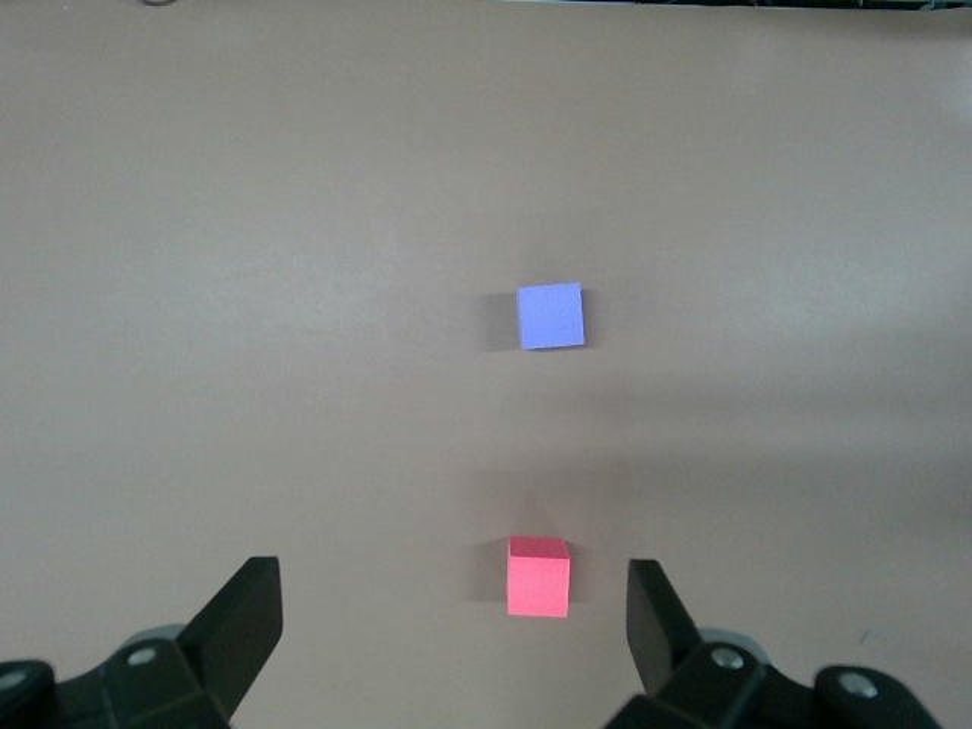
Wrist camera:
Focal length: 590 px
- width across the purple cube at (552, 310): 61 mm
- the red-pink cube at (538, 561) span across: 62 mm
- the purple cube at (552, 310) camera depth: 578 mm
